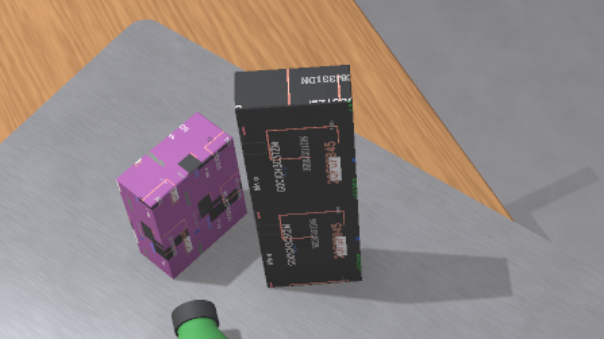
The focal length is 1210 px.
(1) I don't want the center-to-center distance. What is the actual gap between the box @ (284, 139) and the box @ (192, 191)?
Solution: 35 millimetres.
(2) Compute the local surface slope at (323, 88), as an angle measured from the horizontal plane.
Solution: 0°.
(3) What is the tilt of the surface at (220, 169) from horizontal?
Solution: 90°.
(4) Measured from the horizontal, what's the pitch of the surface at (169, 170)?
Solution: 0°.
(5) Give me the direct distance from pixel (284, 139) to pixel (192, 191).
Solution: 124 millimetres.
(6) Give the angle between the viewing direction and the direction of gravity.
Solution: 36°.
